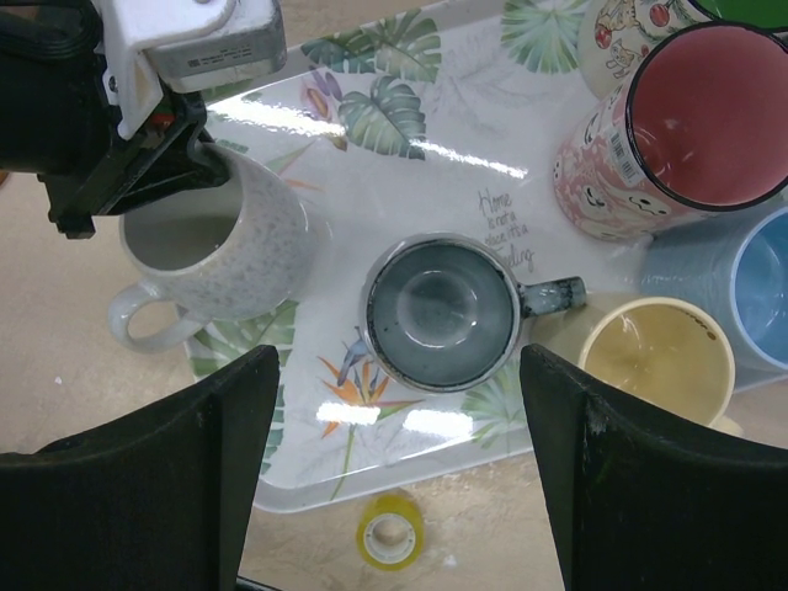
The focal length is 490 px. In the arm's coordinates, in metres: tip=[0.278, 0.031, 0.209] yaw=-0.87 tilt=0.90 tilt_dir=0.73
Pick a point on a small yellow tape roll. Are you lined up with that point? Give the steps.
Small yellow tape roll: at (395, 510)
Going straight down, the gripper lands at: (409, 327)
Error right in the picture ≈ -0.009 m
Error up in the picture ≈ -0.127 m
Picture right, in the arm's axes = (cos(yaw), sin(yaw)) = (cos(-0.87), sin(-0.87)) = (0.645, -0.764)
Picture up, in the arm's axes = (-sin(yaw), cos(yaw)) = (0.764, 0.645)
Move = error right × picture right + error up × picture up = -0.009 × (0.645, -0.764) + (-0.127) × (0.764, 0.645) = (-0.103, -0.075) m
Goal = tip + move = (0.278, 0.031) + (-0.103, -0.075) = (0.175, -0.044) m
Length of the move = √((-0.103)² + (-0.075)²) = 0.127 m
Lined up (within 0.02 m)? 0.127 ≥ 0.02, so no
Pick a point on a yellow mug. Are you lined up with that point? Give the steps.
Yellow mug: at (660, 350)
Going straight down, the gripper lands at: (409, 327)
Error right in the picture ≈ 0.158 m
Error up in the picture ≈ -0.013 m
Picture right, in the arm's axes = (cos(yaw), sin(yaw)) = (cos(-0.87), sin(-0.87)) = (0.645, -0.764)
Picture up, in the arm's axes = (-sin(yaw), cos(yaw)) = (0.764, 0.645)
Move = error right × picture right + error up × picture up = 0.158 × (0.645, -0.764) + (-0.013) × (0.764, 0.645) = (0.092, -0.129) m
Goal = tip + move = (0.278, 0.031) + (0.092, -0.129) = (0.370, -0.098) m
Length of the move = √(0.092² + (-0.129)²) = 0.158 m
Lined up (within 0.02 m)? 0.158 ≥ 0.02, so no
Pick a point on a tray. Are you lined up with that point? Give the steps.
Tray: at (414, 122)
Going straight down, the gripper lands at: (409, 327)
Error right in the picture ≈ 0.004 m
Error up in the picture ≈ 0.143 m
Picture right, in the arm's axes = (cos(yaw), sin(yaw)) = (cos(-0.87), sin(-0.87)) = (0.645, -0.764)
Picture up, in the arm's axes = (-sin(yaw), cos(yaw)) = (0.764, 0.645)
Move = error right × picture right + error up × picture up = 0.004 × (0.645, -0.764) + 0.143 × (0.764, 0.645) = (0.112, 0.089) m
Goal = tip + move = (0.278, 0.031) + (0.112, 0.089) = (0.390, 0.120) m
Length of the move = √(0.112² + 0.089²) = 0.143 m
Lined up (within 0.02 m)? 0.143 ≥ 0.02, so no
